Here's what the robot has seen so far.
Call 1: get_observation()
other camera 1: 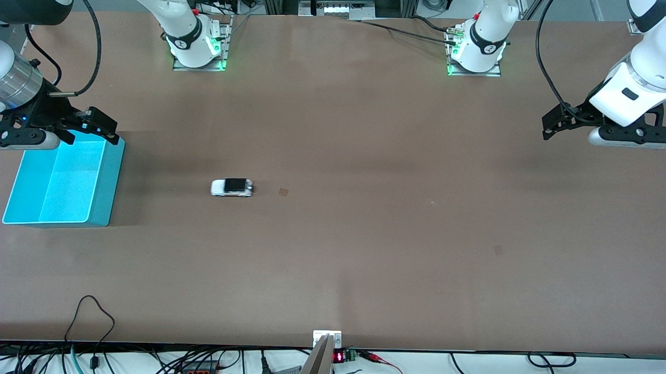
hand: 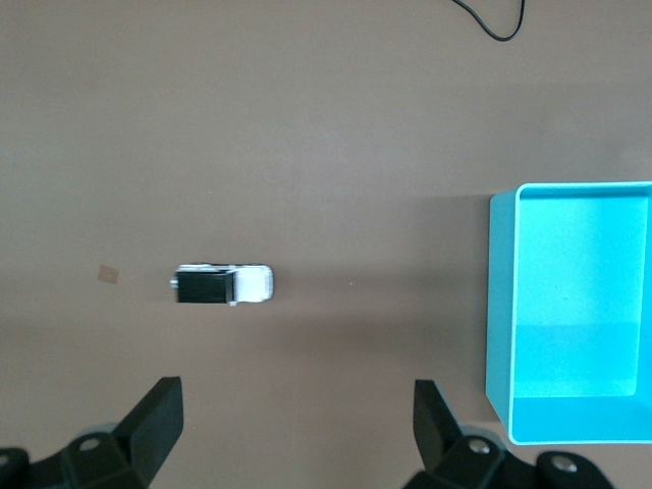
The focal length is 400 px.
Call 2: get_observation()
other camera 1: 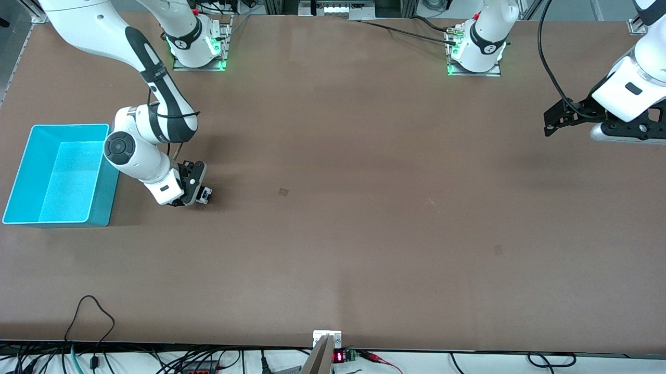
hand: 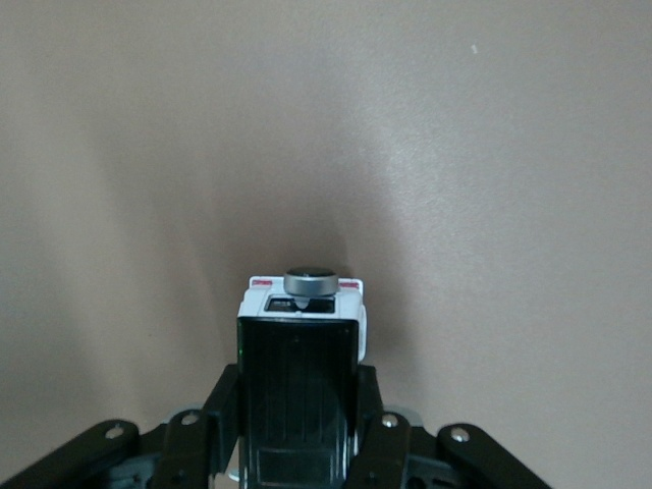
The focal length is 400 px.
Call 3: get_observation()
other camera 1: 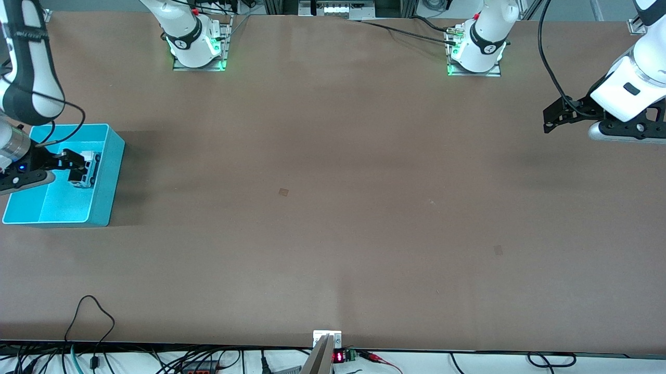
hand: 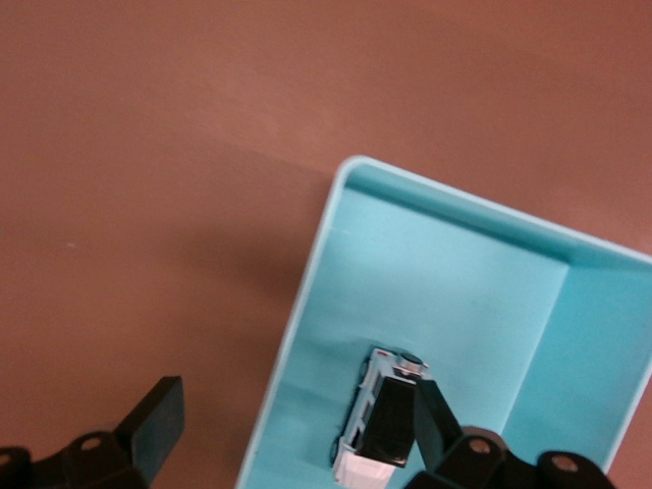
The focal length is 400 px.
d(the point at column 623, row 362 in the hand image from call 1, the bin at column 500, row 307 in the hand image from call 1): 0.233 m
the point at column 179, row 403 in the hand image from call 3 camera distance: 0.150 m
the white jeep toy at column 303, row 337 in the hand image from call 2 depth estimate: 0.140 m
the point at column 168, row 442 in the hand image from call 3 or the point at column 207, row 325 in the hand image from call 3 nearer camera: the point at column 168, row 442 in the hand image from call 3
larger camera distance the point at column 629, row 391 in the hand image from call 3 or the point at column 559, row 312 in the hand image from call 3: the point at column 559, row 312 in the hand image from call 3
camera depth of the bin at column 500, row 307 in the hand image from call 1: 0.511 m
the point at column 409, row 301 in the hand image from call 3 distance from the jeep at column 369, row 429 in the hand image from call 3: 0.111 m
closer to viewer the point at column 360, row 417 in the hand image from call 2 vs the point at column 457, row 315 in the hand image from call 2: the point at column 360, row 417 in the hand image from call 2
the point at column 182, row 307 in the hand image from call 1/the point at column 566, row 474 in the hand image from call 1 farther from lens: the point at column 182, row 307 in the hand image from call 1
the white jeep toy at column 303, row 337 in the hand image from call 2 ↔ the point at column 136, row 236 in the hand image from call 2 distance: 0.104 m
